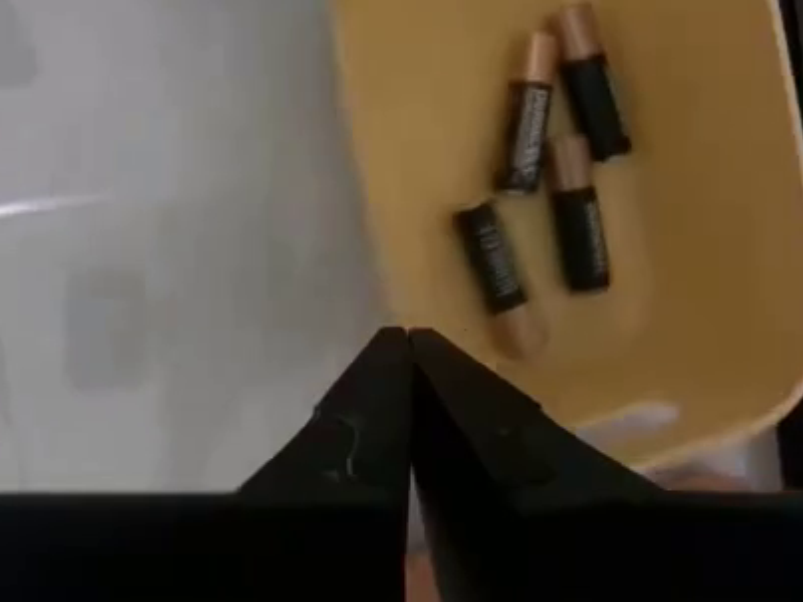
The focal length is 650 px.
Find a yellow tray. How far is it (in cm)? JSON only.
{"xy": [676, 365], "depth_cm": 19.0}
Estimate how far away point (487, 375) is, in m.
0.09
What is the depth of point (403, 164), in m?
0.20
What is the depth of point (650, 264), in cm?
20.3
